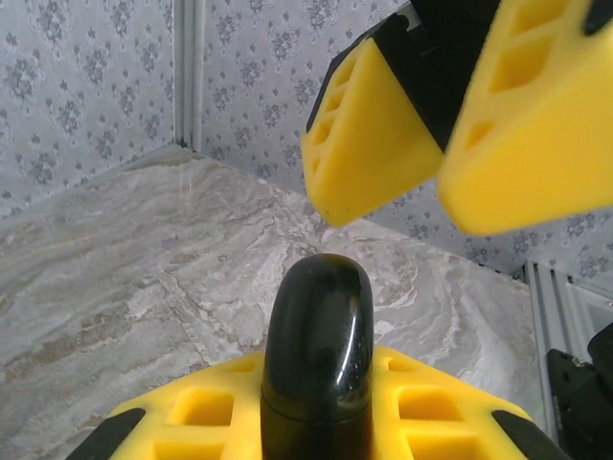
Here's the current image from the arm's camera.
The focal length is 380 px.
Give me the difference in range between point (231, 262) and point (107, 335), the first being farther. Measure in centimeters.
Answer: My estimate is 12.9 cm.
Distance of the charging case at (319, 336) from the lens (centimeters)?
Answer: Approximately 6.4 cm.
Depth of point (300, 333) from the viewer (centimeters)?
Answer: 6.5 cm from the camera.
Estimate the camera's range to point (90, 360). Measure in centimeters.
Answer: Approximately 36.9 cm.
